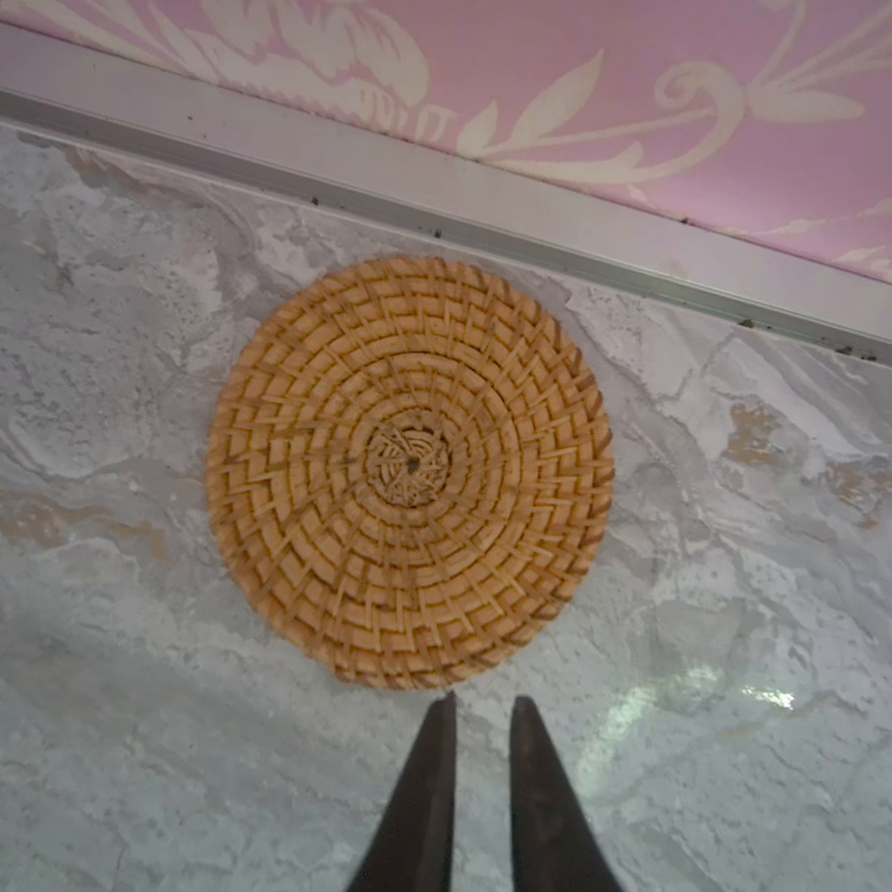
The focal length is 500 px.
The woven tan coaster at <410, 471> is positioned to the gripper's left.
The forward distance from the fingertips along the approach axis to the woven tan coaster at <410, 471> is 2.3 inches.
In the tool frame, the up-or-down offset from the tool line to the woven tan coaster at <410, 471> is 0.7 inches up.
